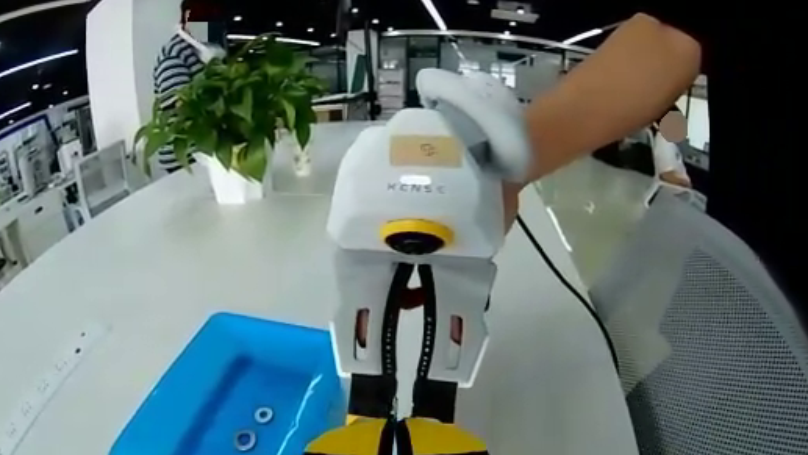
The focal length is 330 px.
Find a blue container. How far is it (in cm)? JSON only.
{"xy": [178, 452], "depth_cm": 18.6}
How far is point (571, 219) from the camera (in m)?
2.509
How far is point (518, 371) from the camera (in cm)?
26.7
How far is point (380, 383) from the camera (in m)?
0.160
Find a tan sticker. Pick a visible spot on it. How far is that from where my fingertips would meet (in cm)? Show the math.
Where the fingertips would meet: at (402, 424), depth ≈ 11.6 cm
Tan sticker: at (411, 150), depth ≈ 11.1 cm
Ahead = object depth - fingertip depth = 11.1 - 11.6 = -0.5 cm
Right of the fingertips ≈ 0.3 cm
Down from the fingertips ≈ -10.0 cm
Straight-line distance = √(ahead² + right² + down²) = √((-0.5)² + 0.3² + (-10.0)²) = 10.0 cm
